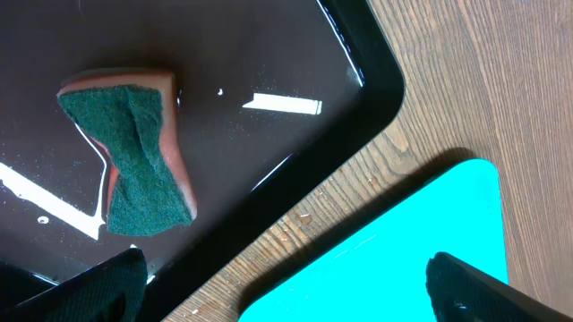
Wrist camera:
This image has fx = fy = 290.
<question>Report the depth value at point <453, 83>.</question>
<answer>247 mm</answer>
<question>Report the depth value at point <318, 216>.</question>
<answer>257 mm</answer>
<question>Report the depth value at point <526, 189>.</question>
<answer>351 mm</answer>
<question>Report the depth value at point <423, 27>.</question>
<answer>216 mm</answer>
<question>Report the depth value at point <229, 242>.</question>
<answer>202 mm</answer>
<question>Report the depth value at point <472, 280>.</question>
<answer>73 mm</answer>
